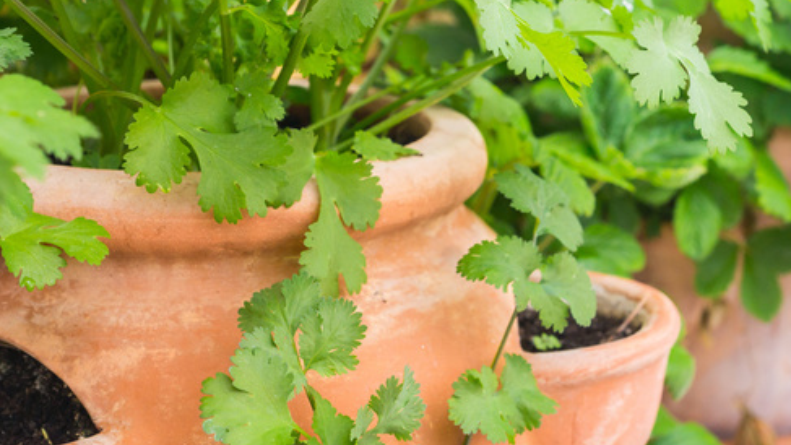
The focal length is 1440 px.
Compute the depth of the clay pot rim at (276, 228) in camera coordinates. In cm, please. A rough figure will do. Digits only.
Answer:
67
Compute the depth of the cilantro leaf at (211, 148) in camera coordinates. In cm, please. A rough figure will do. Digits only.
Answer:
64
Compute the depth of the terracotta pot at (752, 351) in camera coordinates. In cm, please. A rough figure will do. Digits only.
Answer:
120
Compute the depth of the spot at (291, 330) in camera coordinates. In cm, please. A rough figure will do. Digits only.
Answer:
65
